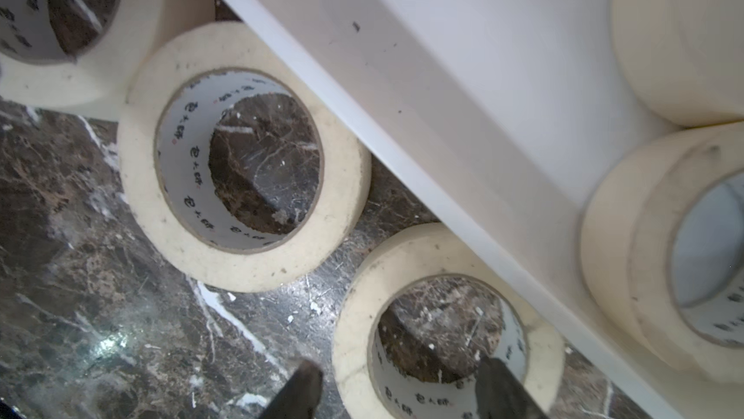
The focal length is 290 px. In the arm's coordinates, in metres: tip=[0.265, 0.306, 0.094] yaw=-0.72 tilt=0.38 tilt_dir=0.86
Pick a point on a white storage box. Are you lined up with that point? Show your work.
White storage box: at (452, 51)
Where the gripper would land: (403, 286)
Gap right in the image ~ 0.026 m
Gap up in the image ~ 0.125 m
Image right, in the arm's axes = (cos(yaw), sin(yaw)) = (cos(-0.72), sin(-0.72)) = (0.752, -0.659)
Image up, in the arm's axes = (-sin(yaw), cos(yaw)) = (0.659, 0.752)
Move = gap right * image right + gap up * image up = 0.026 * (0.752, -0.659) + 0.125 * (0.659, 0.752) = (0.102, 0.077) m
New position = tip + move = (0.265, 0.306) + (0.102, 0.077) = (0.367, 0.383) m
Distance to move = sqrt(0.102**2 + 0.077**2) = 0.128 m
Lined up (within 0.02 m)? 0.128 >= 0.02, so no
